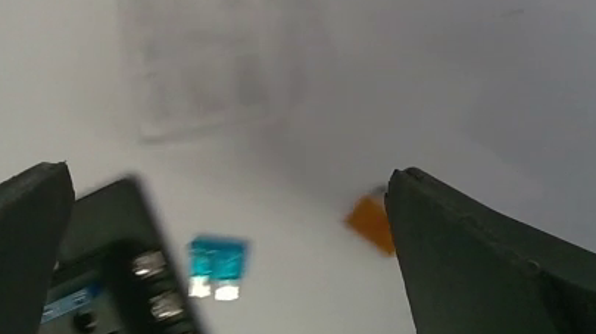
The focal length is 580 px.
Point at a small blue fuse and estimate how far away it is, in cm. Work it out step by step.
Position in the image: (217, 258)
Edges: (212, 294), (220, 237)
Size in pixels = √((220 - 212)² + (294 - 237)²) = 58 px
Actual size ≈ 2.0 cm
Depth = focal length · actual size / size in pixels = 580 · 2.0 / 58 = 20.0 cm
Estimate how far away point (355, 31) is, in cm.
19.6
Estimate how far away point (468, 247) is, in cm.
9.7
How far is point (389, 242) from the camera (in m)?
0.190
